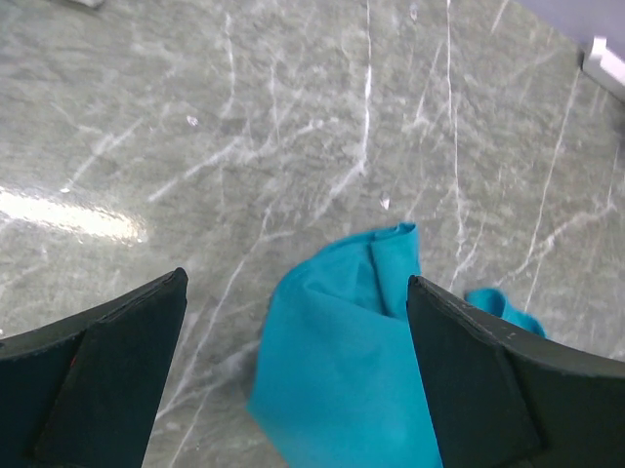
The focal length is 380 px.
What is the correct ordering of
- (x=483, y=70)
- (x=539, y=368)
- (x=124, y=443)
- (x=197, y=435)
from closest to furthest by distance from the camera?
(x=539, y=368), (x=124, y=443), (x=197, y=435), (x=483, y=70)

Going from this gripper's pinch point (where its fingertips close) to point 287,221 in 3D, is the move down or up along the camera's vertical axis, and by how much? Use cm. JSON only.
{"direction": "up", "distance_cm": 2.9}

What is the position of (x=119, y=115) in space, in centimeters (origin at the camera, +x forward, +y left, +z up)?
(25.7, 13.0, 8.2)

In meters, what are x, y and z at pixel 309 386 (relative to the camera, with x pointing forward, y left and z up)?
(0.264, 0.001, -0.104)

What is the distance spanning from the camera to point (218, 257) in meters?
0.279

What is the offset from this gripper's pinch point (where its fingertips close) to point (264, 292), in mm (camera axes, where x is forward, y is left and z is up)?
(142, 30, -25)

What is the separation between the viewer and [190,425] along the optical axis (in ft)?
0.862

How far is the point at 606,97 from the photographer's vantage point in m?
0.511

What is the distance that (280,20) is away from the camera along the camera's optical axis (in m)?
0.313

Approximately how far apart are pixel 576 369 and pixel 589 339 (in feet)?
1.648

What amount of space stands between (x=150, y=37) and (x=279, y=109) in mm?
104

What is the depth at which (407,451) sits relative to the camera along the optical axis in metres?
0.279

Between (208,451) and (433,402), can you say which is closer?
(433,402)

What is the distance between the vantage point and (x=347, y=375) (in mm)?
272

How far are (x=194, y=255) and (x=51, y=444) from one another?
0.202 meters

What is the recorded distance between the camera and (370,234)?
12.92 inches

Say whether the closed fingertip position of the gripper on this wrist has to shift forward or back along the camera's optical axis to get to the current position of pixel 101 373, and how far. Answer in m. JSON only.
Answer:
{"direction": "back", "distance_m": 0.059}

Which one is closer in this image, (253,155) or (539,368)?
(539,368)

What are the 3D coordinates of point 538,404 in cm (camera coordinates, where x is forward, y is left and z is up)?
(6.3, -3.8, -2.8)

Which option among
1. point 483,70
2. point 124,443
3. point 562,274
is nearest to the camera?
point 124,443

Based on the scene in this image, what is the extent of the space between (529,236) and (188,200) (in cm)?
36.6

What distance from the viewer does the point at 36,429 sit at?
0.229 feet

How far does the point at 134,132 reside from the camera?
0.260m

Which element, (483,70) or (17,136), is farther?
(483,70)

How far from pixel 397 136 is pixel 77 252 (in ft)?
0.907

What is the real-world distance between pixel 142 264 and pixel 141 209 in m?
0.038

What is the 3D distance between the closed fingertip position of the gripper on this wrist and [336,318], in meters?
0.135
